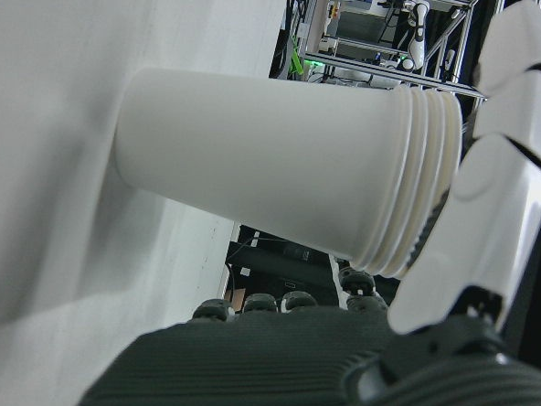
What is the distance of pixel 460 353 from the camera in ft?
0.279

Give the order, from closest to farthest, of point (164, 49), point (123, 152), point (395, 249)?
point (395, 249), point (123, 152), point (164, 49)

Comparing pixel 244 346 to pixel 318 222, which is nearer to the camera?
pixel 244 346

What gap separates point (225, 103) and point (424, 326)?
10.7 cm

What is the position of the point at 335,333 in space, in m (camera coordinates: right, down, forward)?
(0.016, 0.032, 0.106)

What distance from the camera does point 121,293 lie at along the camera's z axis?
0.722 feet

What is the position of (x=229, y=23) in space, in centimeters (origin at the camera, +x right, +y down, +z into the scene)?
(-2.9, -12.9, 30.4)

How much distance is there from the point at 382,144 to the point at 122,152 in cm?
10.3

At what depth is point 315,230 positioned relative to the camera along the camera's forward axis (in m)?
0.160

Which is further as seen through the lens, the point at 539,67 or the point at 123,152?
the point at 123,152

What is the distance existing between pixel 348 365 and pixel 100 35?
0.437 ft

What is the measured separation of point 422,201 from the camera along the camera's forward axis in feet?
0.456

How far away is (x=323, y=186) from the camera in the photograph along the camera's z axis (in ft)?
0.492

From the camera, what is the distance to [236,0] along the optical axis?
307 millimetres

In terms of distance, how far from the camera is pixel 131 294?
23.4cm

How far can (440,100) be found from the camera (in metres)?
0.143

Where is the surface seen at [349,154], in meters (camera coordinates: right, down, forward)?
(0.027, -0.017, 0.147)

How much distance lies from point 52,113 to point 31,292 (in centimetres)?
6.1

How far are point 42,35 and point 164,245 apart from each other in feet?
0.553

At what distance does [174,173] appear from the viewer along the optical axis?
17.0 centimetres

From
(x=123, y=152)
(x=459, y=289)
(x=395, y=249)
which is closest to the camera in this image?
(x=459, y=289)

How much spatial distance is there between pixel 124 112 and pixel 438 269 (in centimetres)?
13.3

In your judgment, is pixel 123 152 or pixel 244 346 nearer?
pixel 244 346
